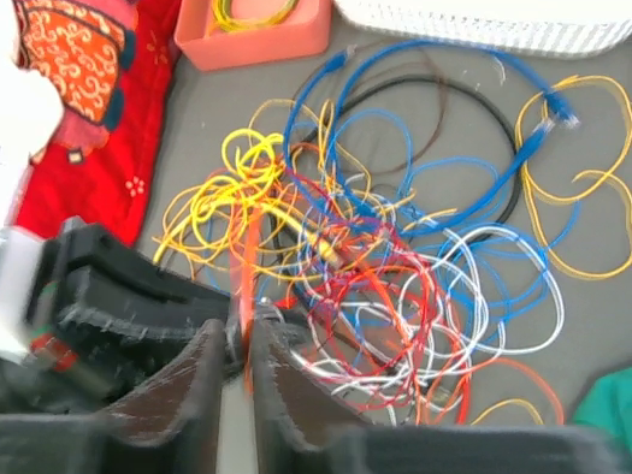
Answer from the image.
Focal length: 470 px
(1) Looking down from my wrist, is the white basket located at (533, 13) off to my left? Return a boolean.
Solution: false
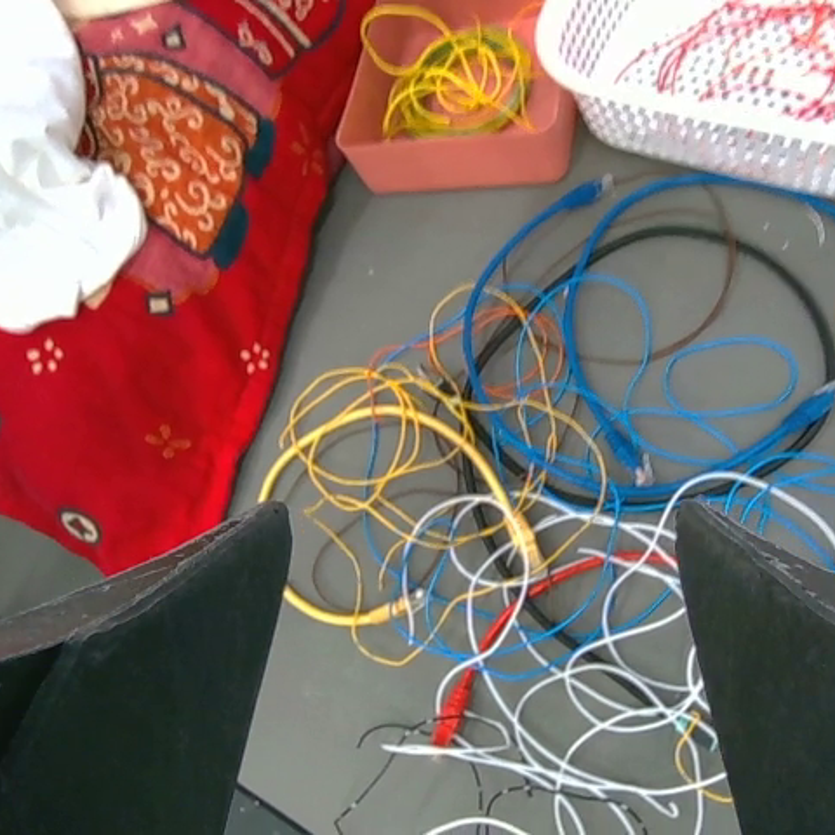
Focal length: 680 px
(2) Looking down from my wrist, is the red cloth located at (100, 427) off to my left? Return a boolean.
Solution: true
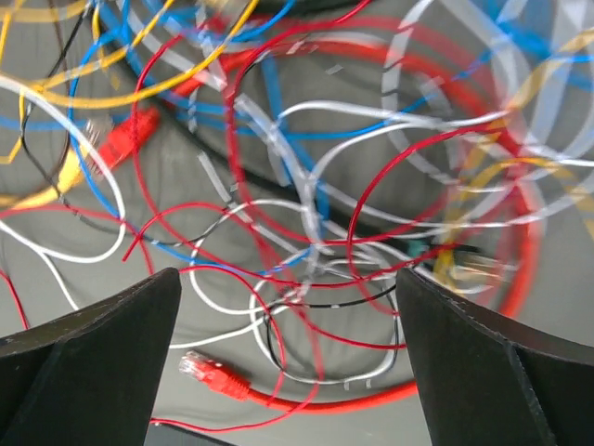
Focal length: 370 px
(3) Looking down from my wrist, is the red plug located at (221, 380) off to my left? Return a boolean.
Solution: true
